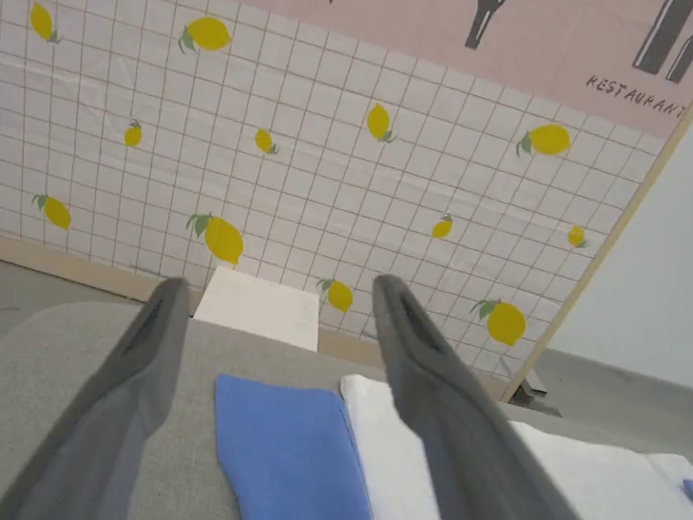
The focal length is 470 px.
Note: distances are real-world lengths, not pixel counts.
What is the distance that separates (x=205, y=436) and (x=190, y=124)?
633 millimetres

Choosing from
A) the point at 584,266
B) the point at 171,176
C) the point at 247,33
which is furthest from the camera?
the point at 584,266

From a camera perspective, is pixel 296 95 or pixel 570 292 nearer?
pixel 296 95

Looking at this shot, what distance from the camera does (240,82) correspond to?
0.771 m

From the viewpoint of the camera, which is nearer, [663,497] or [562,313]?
[663,497]

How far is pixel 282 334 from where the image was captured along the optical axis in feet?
2.659

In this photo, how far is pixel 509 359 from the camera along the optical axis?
104.9 centimetres

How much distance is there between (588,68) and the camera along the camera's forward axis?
2.627 feet

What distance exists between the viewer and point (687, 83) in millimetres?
820

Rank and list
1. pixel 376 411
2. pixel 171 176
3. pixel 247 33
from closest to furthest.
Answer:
pixel 376 411 < pixel 247 33 < pixel 171 176

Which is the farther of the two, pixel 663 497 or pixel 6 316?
pixel 6 316

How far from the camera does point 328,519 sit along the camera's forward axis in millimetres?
284

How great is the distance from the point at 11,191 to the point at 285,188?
1.809 ft

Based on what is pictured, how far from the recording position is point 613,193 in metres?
0.897

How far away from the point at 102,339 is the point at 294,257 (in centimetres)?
58.2

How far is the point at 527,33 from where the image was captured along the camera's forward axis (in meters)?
0.769

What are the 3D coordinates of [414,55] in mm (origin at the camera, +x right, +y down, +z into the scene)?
(106, -326, 774)

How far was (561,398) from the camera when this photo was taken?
4.035 ft

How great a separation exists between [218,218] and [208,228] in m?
0.030

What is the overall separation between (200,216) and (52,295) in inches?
14.22

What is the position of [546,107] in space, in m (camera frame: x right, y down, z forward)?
(0.319, -0.248, 0.824)

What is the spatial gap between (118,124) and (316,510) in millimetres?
751

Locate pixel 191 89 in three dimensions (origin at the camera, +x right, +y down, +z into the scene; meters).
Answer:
(-0.264, -0.293, 0.770)
